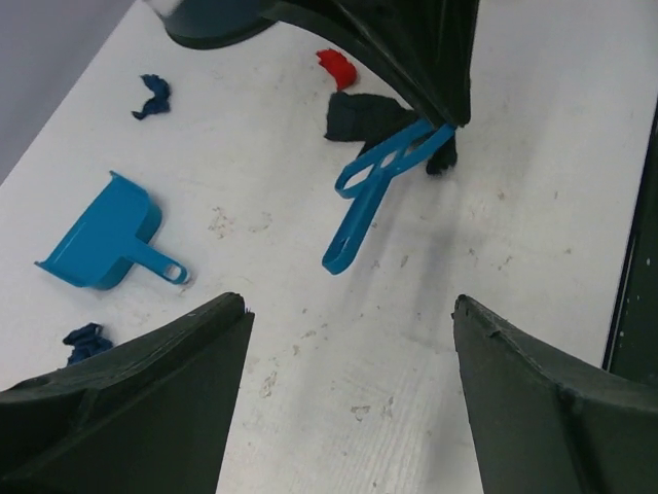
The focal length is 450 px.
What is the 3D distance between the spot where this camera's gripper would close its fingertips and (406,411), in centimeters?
19.8

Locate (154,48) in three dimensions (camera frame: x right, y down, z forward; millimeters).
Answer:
(-234, -267, 619)

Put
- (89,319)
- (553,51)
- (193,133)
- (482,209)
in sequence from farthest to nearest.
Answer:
1. (193,133)
2. (89,319)
3. (553,51)
4. (482,209)

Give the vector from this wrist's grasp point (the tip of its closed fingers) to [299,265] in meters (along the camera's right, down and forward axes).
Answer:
(-0.032, -0.003, 0.248)

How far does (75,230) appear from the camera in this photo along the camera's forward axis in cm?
50.3

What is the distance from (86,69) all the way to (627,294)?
71.1 centimetres

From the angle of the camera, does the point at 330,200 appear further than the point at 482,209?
Yes

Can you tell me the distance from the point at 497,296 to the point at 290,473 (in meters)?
0.201

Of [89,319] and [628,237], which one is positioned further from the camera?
[89,319]

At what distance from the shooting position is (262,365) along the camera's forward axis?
0.368m

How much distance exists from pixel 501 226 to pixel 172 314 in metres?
0.302

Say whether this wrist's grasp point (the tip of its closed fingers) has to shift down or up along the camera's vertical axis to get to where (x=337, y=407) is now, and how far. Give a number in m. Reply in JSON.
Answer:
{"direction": "down", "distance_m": 0.101}

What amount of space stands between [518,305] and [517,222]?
68mm

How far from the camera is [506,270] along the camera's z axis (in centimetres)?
33.2

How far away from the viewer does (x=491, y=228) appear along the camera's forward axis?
34.9 centimetres

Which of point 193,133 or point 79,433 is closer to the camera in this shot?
point 79,433

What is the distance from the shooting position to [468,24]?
23.1cm

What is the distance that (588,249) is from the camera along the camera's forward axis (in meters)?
0.317

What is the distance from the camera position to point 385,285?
36.1cm

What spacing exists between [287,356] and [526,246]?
209mm

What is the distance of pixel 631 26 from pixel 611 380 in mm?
444

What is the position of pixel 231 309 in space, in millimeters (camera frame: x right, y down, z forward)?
(-27, 18, 129)

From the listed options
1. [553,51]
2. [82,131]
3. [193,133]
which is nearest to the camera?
[553,51]

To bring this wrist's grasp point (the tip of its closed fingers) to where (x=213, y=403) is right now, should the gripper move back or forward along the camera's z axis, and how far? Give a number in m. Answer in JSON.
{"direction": "back", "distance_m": 0.034}

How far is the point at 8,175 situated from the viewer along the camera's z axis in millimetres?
616

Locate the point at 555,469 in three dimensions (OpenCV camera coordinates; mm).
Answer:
(33, 33, 62)

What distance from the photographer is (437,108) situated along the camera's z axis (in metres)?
0.238
